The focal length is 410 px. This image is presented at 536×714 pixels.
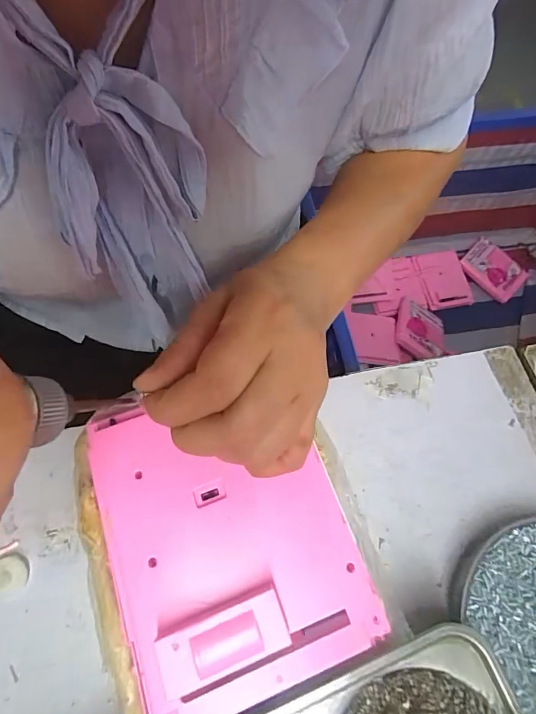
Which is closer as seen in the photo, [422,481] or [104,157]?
[104,157]

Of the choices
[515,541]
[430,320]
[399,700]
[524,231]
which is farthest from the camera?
[524,231]

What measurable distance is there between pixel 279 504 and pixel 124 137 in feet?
0.677

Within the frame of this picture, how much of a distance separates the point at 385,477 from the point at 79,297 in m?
0.245

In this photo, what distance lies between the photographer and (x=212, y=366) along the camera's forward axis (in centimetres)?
16.6

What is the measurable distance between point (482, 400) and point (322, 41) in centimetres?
27.4

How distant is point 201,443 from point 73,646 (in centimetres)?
18.4

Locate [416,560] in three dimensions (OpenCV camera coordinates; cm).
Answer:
(9.8, 13.4, 29.1)

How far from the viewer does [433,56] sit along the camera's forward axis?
0.760ft

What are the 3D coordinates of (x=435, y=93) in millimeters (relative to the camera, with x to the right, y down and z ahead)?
(106, -168, 252)

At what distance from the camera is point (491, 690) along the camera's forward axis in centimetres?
22.7

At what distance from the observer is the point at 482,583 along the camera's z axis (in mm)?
271

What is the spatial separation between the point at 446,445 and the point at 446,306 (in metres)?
0.916

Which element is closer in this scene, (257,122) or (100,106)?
(100,106)

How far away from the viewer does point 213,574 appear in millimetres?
225

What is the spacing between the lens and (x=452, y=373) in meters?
0.338

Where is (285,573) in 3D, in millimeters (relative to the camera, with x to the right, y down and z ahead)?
(8, 112, 227)

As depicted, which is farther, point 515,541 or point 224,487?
point 515,541

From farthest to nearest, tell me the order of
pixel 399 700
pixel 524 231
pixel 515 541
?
pixel 524 231
pixel 515 541
pixel 399 700

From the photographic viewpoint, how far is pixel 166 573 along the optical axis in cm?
22.3

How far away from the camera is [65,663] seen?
0.257 meters

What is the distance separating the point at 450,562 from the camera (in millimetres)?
291

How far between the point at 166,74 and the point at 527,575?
1.150 ft
